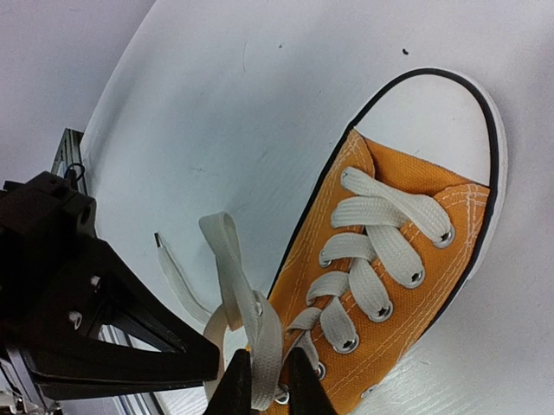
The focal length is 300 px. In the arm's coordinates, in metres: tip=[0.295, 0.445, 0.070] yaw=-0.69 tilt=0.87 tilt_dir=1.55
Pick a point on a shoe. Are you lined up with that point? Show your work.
Shoe: pixel (395, 229)
Going straight down, the gripper lands at: (277, 357)
Gap right in the image ≈ 0.035 m
Gap up in the image ≈ 0.043 m
Image right, in the arm's axes = (cos(yaw), sin(yaw)) = (cos(-0.69), sin(-0.69)) = (0.771, -0.637)
Image up, in the arm's axes = (-sin(yaw), cos(yaw)) = (0.637, 0.771)
Move = gap right * image right + gap up * image up = 0.035 * (0.771, -0.637) + 0.043 * (0.637, 0.771) = (0.054, 0.011) m
Goal = tip + move = (0.295, 0.445) + (0.054, 0.011) = (0.349, 0.456) m
Distance to move = sqrt(0.054^2 + 0.011^2) = 0.055 m
Lined up (within 0.02 m)? 0.055 >= 0.02, so no
